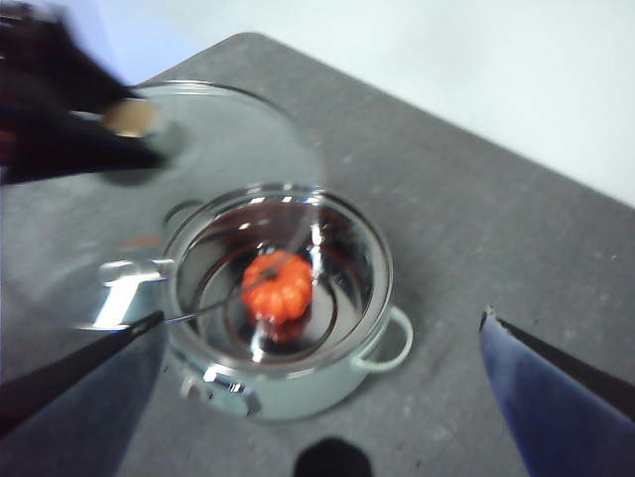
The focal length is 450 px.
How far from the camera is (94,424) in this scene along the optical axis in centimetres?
9.4

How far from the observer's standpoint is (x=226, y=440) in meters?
0.479

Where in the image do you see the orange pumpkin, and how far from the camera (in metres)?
[278, 287], 0.465 metres

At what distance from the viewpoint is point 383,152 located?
764mm

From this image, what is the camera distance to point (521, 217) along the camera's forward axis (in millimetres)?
679

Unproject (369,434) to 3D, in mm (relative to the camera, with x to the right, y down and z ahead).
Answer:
(48, 214, 486)

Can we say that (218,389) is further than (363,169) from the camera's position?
No

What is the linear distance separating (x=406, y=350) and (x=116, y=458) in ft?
1.118

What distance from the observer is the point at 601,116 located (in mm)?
645

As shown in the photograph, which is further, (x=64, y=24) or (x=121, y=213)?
(x=121, y=213)

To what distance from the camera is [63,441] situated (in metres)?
0.084

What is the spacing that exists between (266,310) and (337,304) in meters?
0.113

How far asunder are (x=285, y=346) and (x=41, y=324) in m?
0.308

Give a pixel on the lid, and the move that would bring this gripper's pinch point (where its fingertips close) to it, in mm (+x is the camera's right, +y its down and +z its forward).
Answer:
(110, 219), offset (-317, -52, 530)

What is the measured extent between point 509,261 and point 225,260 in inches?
15.30

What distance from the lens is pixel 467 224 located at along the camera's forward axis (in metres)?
0.670

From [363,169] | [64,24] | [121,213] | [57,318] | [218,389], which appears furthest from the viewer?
[363,169]

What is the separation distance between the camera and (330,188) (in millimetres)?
710

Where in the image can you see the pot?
(299, 383)

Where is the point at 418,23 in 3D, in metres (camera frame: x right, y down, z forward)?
(0.152, -0.350, 0.738)
